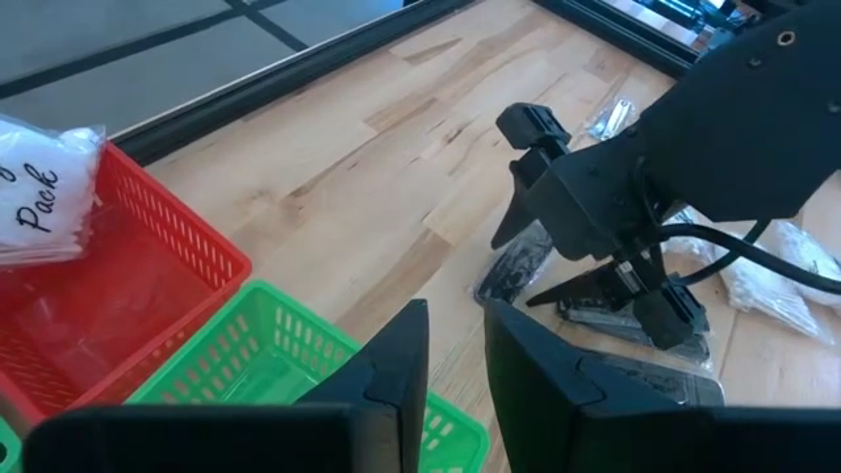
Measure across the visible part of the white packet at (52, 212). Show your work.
Real size ~ 7.5 cm
Endpoints: (52, 132), (52, 260)
Size in pixels = 260 - 132 = 128 px
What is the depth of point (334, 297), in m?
0.302
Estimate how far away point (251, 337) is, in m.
0.250
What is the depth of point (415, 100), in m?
0.450
